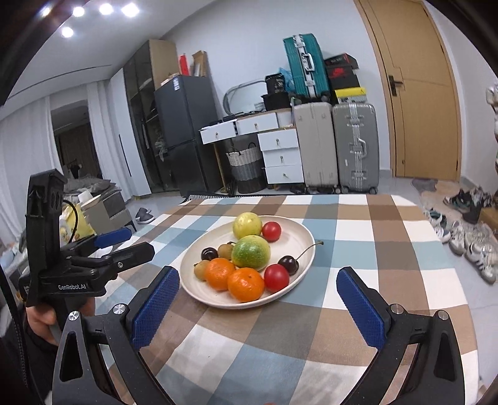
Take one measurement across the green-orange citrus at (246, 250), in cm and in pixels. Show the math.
Actual span ≈ 5.5 cm
Endpoints: (232, 248), (270, 255)
Span in pixels = sqrt((270 - 232)^2 + (255 - 248)^2) = 39 px
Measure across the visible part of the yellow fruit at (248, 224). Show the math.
Actual span ≈ 5.3 cm
Endpoints: (232, 228), (261, 222)
Span in pixels = sqrt((261 - 232)^2 + (228 - 222)^2) = 30 px
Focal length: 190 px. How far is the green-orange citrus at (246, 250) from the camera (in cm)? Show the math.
Distance from the camera = focal length * actual span / span in pixels = 190 * 5.5 / 39 = 26.8 cm
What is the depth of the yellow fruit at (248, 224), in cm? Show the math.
Distance from the camera = focal length * actual span / span in pixels = 190 * 5.3 / 30 = 33.6 cm
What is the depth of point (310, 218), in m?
0.392
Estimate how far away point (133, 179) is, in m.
3.321
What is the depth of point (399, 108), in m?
1.579
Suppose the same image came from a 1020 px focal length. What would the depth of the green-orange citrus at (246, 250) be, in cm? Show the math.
Distance from the camera = focal length * actual span / span in pixels = 1020 * 5.5 / 39 = 143.8 cm
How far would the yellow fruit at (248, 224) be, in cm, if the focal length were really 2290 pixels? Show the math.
Distance from the camera = focal length * actual span / span in pixels = 2290 * 5.3 / 30 = 404.6 cm
